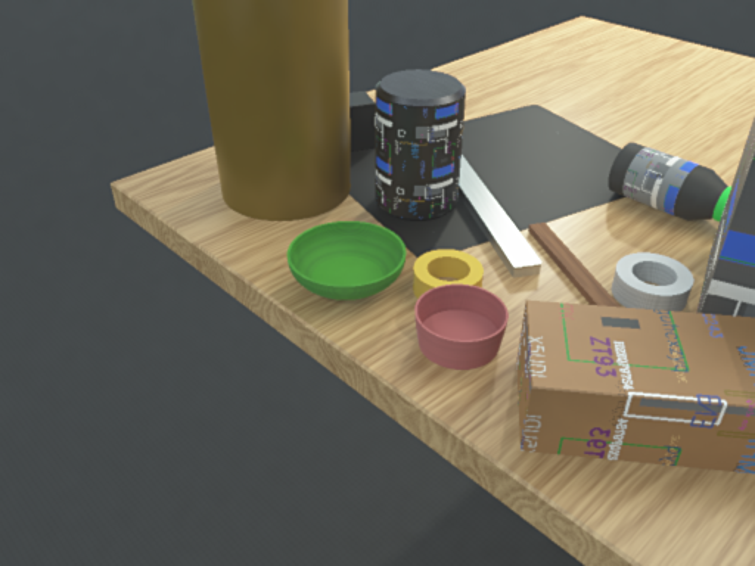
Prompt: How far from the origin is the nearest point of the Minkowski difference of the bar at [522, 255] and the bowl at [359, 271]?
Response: 8 cm.

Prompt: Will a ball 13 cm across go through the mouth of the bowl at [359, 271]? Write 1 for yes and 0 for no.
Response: 0

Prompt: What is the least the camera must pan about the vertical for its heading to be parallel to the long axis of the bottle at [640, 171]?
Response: 44°.

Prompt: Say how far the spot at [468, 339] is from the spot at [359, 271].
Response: 11 cm.

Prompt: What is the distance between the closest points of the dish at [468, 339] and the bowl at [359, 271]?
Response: 3 cm.

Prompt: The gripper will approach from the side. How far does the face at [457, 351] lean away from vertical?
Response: 7°.

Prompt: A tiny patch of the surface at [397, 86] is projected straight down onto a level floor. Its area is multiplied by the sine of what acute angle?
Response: 90°.

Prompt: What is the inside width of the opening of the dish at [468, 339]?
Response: 6 cm.

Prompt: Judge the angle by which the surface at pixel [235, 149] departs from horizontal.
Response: 89°.

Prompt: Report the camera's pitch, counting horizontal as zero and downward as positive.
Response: 36°.

